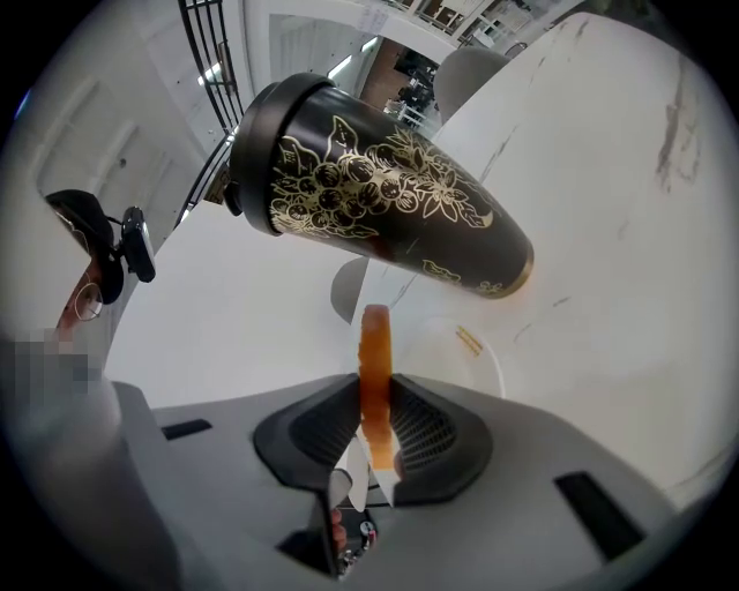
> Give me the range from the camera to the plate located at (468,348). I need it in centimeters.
Around 13.6 centimeters
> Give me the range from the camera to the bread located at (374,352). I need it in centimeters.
Around 10.6 centimeters
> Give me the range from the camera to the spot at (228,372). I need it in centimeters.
Around 98.0 centimeters
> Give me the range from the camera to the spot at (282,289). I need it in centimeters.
Around 116.5 centimeters
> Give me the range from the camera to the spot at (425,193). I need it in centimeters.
Around 6.4 centimeters
